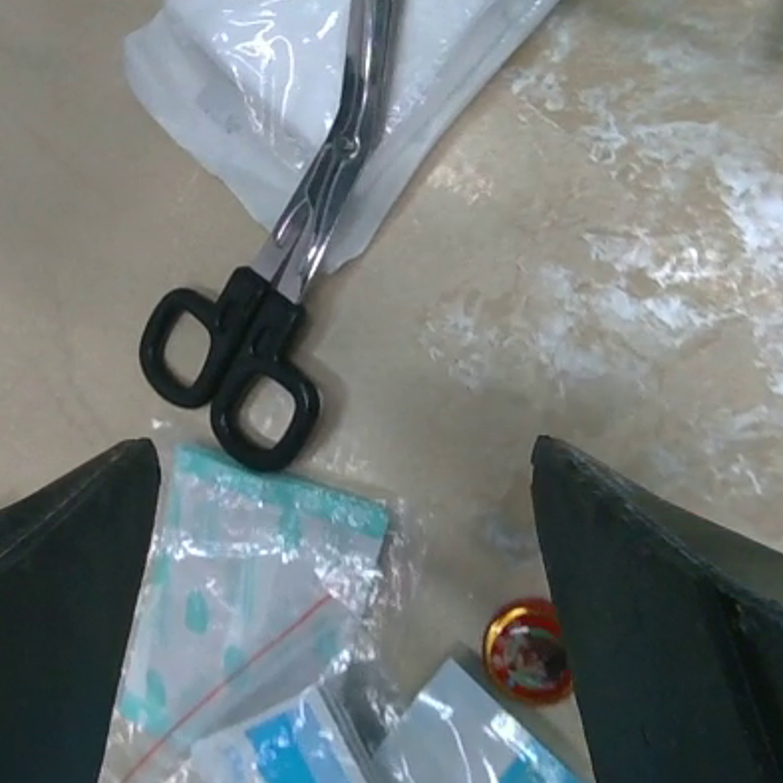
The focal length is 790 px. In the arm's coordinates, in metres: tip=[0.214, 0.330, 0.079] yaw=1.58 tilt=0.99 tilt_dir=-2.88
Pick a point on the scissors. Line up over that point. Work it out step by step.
Scissors: at (255, 320)
Spot straight below the gripper: (429, 444)
Offset right in the picture ≈ -0.046 m
Offset up in the picture ≈ 0.034 m
Picture right, in the arm's axes = (cos(yaw), sin(yaw)) = (cos(1.58), sin(1.58)) = (-0.009, 1.000)
Picture up, in the arm's axes = (-sin(yaw), cos(yaw)) = (-1.000, -0.009)
Move = offset right * picture right + offset up * picture up = -0.046 * (-0.009, 1.000) + 0.034 * (-1.000, -0.009) = (-0.034, -0.046) m
Goal = tip + move = (0.214, 0.330) + (-0.034, -0.046) = (0.180, 0.284) m
Distance to move = sqrt((-0.034)^2 + (-0.046)^2) = 0.057 m
Lined up to begin with (within 0.02 m)? 0.057 >= 0.02, so no
